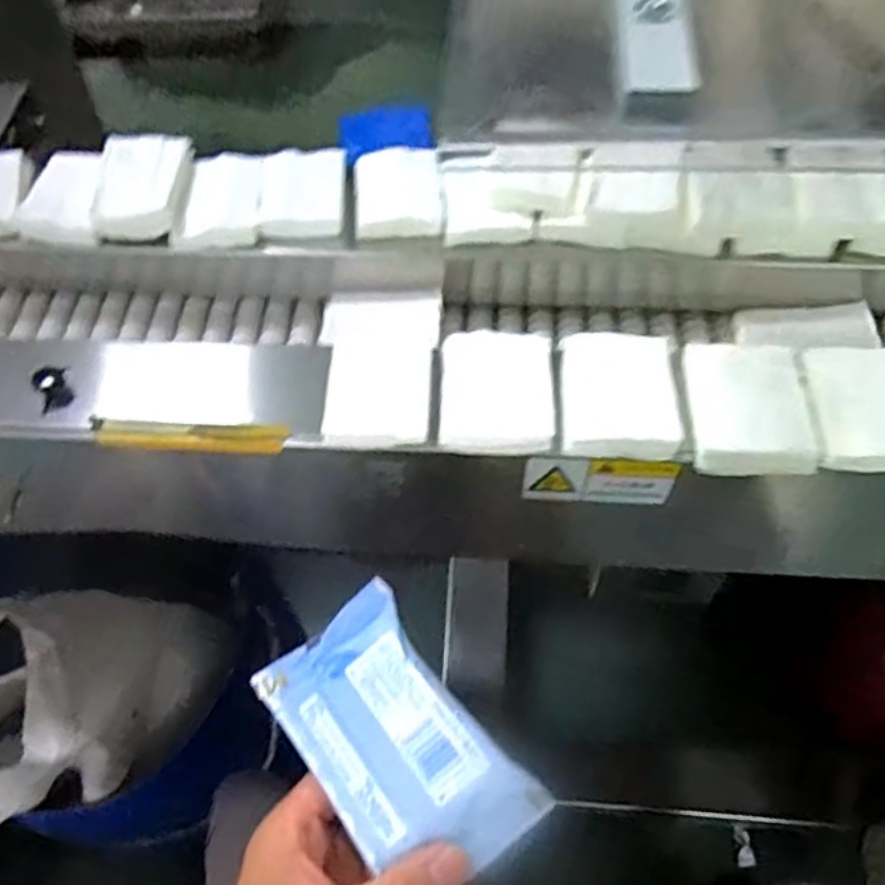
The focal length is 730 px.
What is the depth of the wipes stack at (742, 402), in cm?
50.4
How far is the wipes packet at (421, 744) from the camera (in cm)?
35.1
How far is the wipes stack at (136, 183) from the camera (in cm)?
64.3
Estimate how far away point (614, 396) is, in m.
0.508
